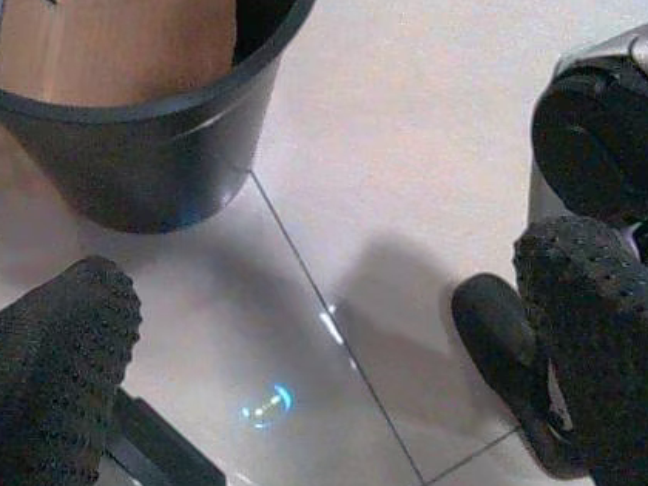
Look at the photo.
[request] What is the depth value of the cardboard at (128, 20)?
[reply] 0.483 metres
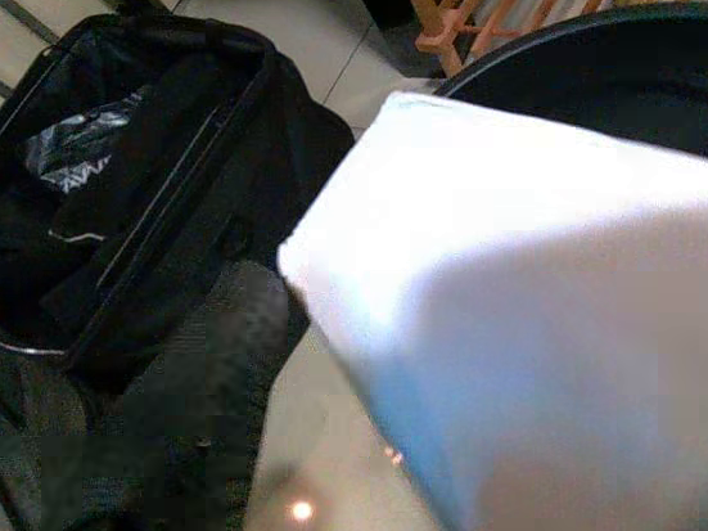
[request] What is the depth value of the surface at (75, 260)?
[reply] 0.483 metres
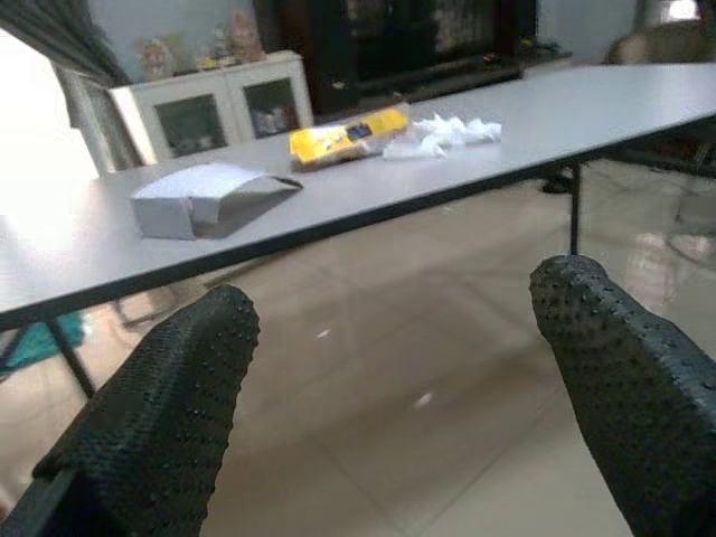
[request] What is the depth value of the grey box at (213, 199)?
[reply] 0.480 metres
